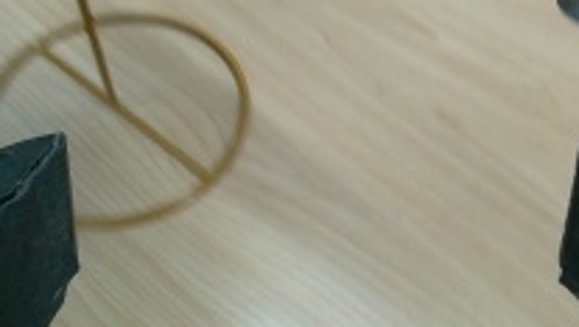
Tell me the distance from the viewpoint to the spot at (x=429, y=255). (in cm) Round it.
31 cm
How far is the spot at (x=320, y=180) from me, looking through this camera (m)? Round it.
0.34 m
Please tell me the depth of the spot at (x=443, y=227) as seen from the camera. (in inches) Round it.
13 in
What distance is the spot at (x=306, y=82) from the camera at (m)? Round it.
0.37 m
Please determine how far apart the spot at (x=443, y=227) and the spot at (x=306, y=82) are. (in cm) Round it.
12 cm
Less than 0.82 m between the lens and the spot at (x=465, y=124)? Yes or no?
Yes
